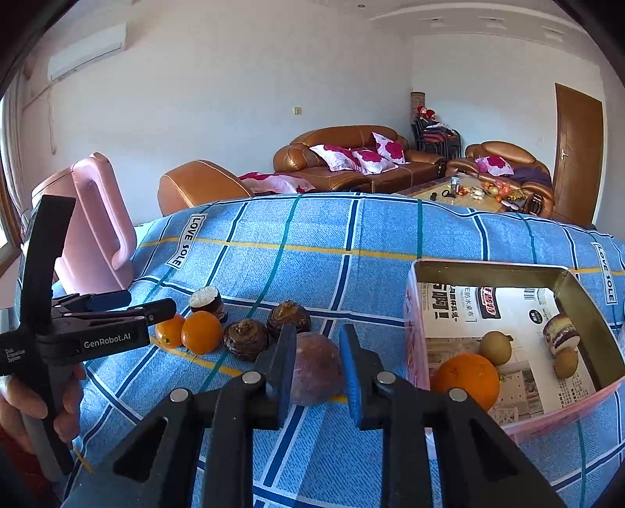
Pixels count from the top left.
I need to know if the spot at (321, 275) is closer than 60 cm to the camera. Yes.
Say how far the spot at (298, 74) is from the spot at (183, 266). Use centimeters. 277.4 cm.
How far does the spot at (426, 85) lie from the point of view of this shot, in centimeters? 292.7 cm.
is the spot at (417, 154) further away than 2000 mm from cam Yes.
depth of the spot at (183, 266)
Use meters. 0.294 m.
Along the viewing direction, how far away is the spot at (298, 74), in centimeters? 202.6 cm.
